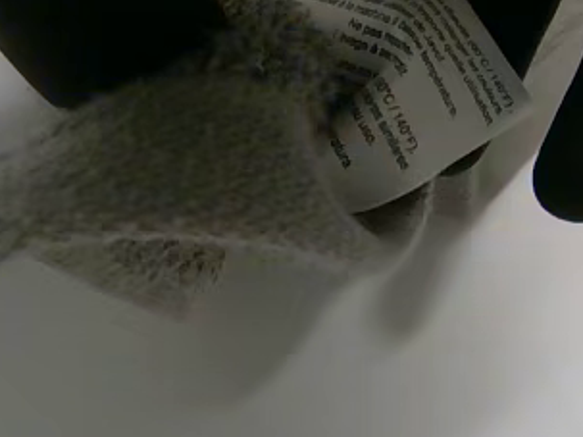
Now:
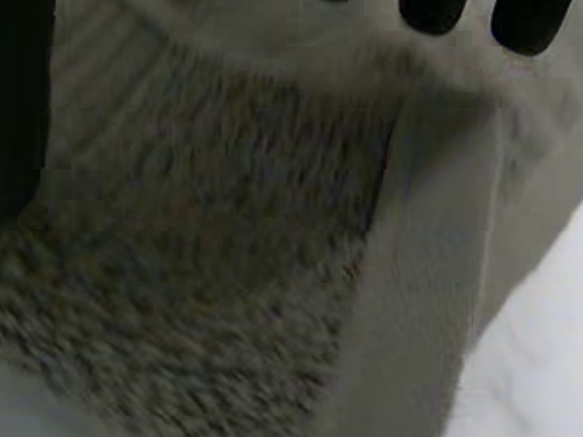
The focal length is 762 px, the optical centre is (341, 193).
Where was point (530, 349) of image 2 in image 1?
out of view
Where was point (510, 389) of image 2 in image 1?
out of view
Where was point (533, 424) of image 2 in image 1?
out of view
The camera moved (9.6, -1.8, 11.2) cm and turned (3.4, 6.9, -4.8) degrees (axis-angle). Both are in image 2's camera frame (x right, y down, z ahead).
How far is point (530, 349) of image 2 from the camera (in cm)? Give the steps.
Match in image 1: out of view, so can't triangulate
Estimated depth ~ 20.9 cm
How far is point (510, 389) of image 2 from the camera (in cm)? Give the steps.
Match in image 1: out of view, so can't triangulate
Estimated depth ~ 19.9 cm
